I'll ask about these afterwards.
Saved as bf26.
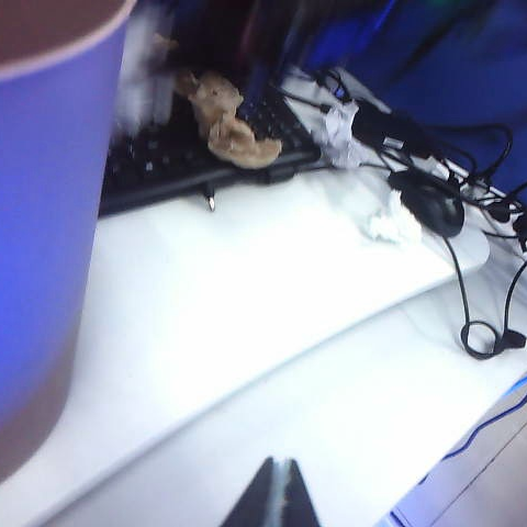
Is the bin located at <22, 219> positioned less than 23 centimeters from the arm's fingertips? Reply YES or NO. YES
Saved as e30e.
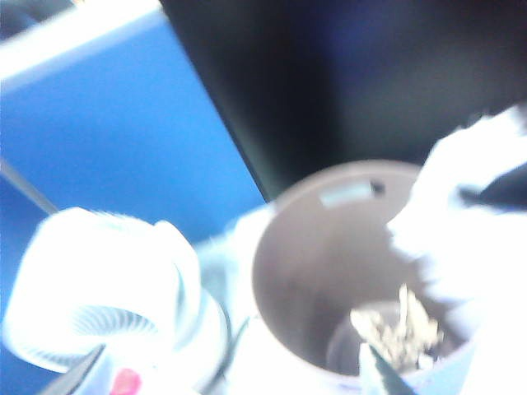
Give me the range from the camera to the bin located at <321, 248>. 43.4 centimeters
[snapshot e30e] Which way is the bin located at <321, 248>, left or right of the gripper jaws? Right
